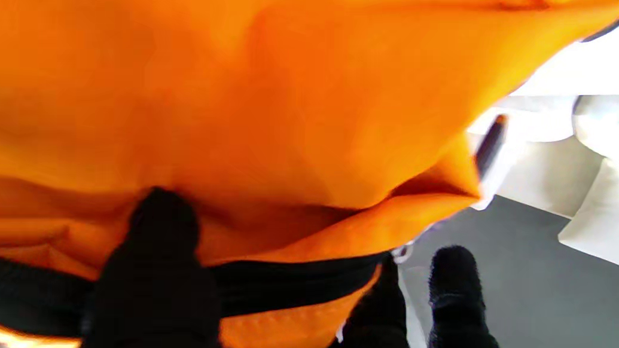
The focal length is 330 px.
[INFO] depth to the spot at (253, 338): 99 mm.
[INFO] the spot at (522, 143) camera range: 618 mm.
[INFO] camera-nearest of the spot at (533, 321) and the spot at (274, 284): The spot at (274, 284).
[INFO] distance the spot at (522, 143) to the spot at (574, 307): 295 mm.
